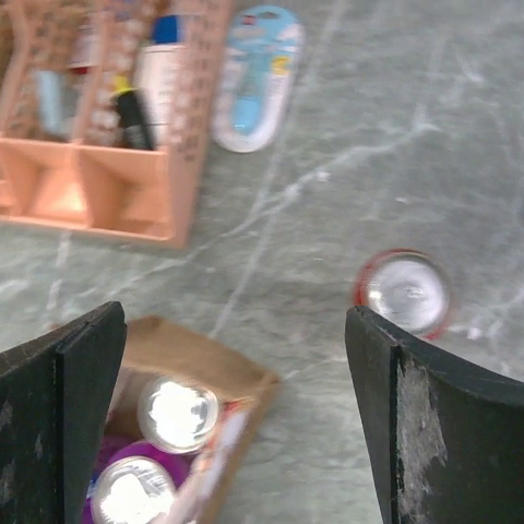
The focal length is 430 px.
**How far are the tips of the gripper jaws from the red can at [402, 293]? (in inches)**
6.2in

